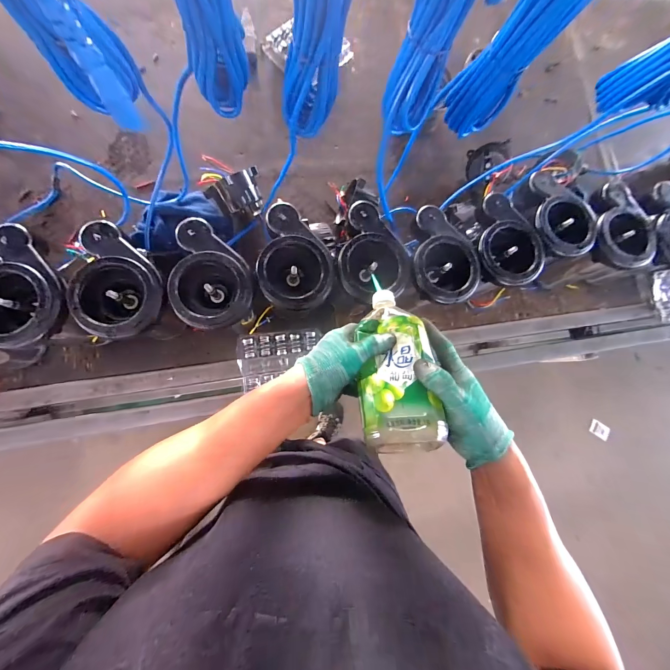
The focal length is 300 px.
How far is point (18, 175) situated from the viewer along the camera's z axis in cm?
59.9

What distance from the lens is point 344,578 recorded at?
233 mm

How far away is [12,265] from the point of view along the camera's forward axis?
1.265 ft

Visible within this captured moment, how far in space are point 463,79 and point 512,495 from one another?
0.48 m

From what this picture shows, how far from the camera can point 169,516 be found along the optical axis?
280 mm

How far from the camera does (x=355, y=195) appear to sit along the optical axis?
583mm

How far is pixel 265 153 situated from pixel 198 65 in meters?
0.37

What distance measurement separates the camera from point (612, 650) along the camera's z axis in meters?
0.28

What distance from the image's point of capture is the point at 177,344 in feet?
2.14

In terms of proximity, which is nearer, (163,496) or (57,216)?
(163,496)

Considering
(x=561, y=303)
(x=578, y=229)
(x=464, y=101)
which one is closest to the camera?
(x=464, y=101)

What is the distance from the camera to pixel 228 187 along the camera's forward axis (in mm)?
557

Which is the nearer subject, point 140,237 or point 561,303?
point 140,237

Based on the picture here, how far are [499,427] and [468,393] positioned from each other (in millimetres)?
49

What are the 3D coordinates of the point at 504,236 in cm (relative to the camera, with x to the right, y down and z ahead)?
(31.6, -18.3, 55.0)

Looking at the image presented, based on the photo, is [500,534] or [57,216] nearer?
[500,534]

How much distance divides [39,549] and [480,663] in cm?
34.2

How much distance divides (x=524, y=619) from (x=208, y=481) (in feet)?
1.14

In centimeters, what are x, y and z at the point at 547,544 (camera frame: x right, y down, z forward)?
(22.0, 21.7, 30.6)

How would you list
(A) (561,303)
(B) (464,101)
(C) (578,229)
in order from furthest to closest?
(A) (561,303), (C) (578,229), (B) (464,101)

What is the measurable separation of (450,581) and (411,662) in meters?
0.08

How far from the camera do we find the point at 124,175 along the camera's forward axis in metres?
0.62

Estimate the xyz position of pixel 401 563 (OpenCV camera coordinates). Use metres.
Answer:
(0.058, 0.198, 0.256)
